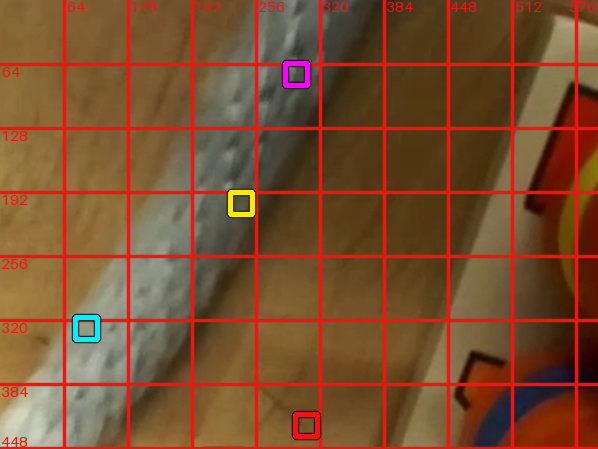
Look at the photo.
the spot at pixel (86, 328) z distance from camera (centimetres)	18.3
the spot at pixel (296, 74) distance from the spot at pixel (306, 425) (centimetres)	6.7
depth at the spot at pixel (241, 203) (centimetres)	17.6
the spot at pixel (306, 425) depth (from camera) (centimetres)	19.8
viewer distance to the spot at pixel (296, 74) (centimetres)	17.1
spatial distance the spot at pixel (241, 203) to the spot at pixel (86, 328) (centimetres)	3.5
